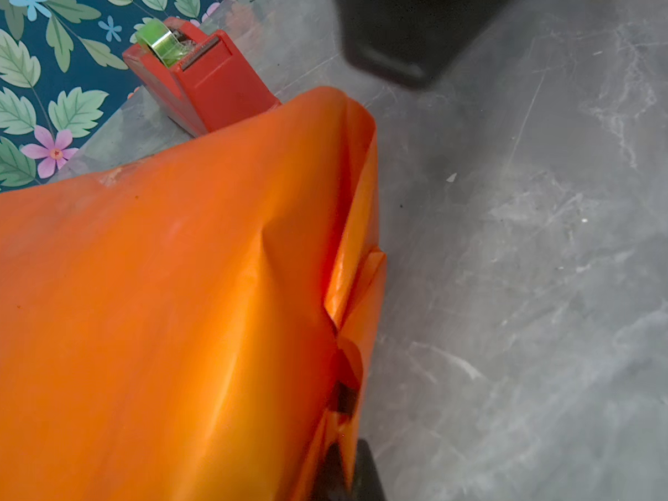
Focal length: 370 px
Judging from the image, how far is the spot at pixel (212, 92) from the spot at pixel (530, 237)? (in metres) Digits only.
=> 0.219
Check whether the distance from the camera to the spot at pixel (212, 92) is below 0.15 meters. (Y/N)
=> N
I need the actual distance from the spot at pixel (462, 244) to the spot at pixel (591, 4), not the on-screen one. (in metres) Digits only.
=> 0.175
How far does the camera sit from the spot at pixel (1, 348)? (in metres) Digits only.
=> 0.118
Say whether the spot at pixel (23, 365) is located less than 0.077 meters from the camera that shot this. (Y/N)
=> N
